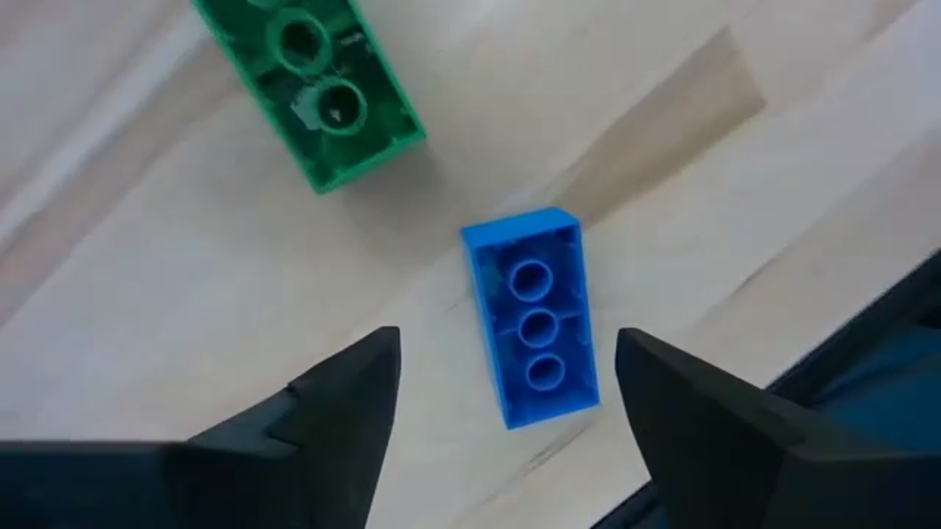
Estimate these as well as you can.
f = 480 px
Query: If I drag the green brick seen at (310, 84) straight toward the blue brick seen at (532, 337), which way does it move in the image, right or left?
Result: right
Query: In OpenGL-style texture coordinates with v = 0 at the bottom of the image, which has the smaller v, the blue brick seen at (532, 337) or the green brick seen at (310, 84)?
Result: the blue brick
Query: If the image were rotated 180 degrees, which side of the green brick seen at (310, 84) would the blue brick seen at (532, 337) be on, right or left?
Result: left
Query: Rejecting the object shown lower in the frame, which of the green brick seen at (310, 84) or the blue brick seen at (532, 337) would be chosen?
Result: the green brick
